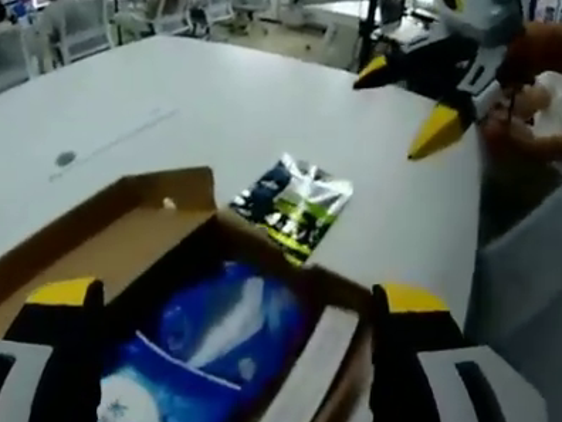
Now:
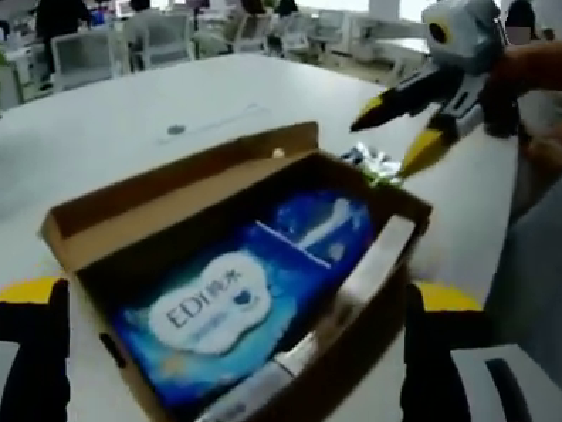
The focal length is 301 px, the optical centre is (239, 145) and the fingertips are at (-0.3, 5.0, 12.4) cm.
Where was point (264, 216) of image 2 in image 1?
[147, 323]
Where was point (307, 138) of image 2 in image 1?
[200, 192]
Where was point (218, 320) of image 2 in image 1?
out of view
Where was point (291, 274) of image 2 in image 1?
[190, 402]
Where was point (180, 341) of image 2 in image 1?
out of view
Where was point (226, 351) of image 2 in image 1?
out of view
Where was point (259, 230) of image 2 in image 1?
[140, 346]
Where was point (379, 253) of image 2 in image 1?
[306, 377]
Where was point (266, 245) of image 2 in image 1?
[152, 364]
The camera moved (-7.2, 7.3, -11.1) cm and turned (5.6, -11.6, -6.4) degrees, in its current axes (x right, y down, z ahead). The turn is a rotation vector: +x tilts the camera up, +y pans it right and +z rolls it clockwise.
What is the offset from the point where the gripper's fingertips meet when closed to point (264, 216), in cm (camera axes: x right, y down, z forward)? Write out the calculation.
Match in image 1: (147, 323)
Lens distortion: too large to triangulate
Depth by eye ≈ 30.3 cm
Right of the camera ≈ 2.6 cm
Down from the camera ≈ 7.3 cm
From the fingertips = (right, down, depth) - fingertips = (2.6, 7.3, 30.3) - (-0.3, 5.0, 12.4) = (2.9, 2.3, 17.9) cm
Is that point where the fingertips would close? no
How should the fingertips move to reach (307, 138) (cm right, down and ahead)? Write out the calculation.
Match in image 1: (200, 192)
Lens distortion: small
Without the rotation = (200, 192) rotated by (-5.6, 11.6, 6.4) degrees = (254, 221)
Parallax in y = 221 - 138 = 83 px
Pixels from centre = 221 - 145 = 76 px
Depth = (focal length · move down - pixels from centre · move ahead) / parallax = (301 · 7.3 - 76 · (-11.1)) / 83 = (2197.3 - (-843.6)) / 83 = 3040.9 / 83 = 36.6 cm
Right of the camera = (x - centre x) · depth / focal length = (307 - 239) · 36.6 / 301 = 8.3 cm
Down from the camera = (y - centre y) · depth / focal length = (138 - 145) · 36.6 / 301 = -0.9 cm
From the fingertips = (right, down, depth) - fingertips = (8.3, -0.9, 36.6) - (-0.3, 5.0, 12.4) = (8.6, -5.9, 24.2) cm
Is that point where the fingertips would close? no
